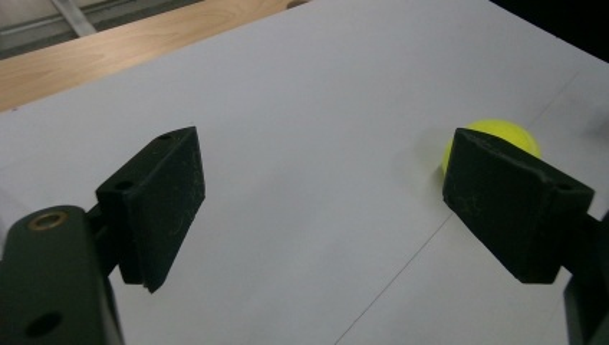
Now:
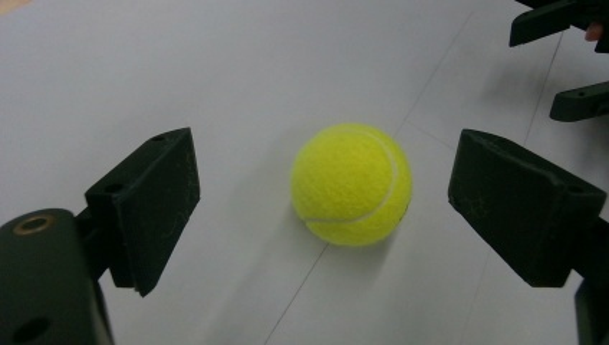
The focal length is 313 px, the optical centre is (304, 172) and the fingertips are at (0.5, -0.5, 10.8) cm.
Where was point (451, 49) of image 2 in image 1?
[558, 96]
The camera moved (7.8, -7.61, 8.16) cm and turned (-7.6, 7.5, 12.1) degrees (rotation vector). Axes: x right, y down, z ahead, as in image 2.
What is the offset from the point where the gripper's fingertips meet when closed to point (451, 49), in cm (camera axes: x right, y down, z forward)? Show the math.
Match in image 1: (558, 96)
Lens distortion: small
With the camera's turn undone = (558, 96) rotated by (7.6, -7.5, -12.1) degrees = (483, 13)
Disparity in y = 13 - 49 = -36 px
Pixels from centre = 13 - 172 = -159 px
Depth = (focal length * move down - pixels from centre * move ahead) / disparity = (313 * (-7.61) - (-159) * 8.16) / (-36) = (-2381.93 - (-1297.44)) / (-36) = -1084.49 / (-36) = 30.1 cm
Right of the camera ~ 14.3 cm
Down from the camera ~ -11.9 cm
Offset = (right, down, depth) - fingertips = (14.3, -11.9, 30.1) - (0.5, -0.5, 10.8) = (13.8, -11.4, 19.3) cm
Would the fingertips close on that exact spot? no
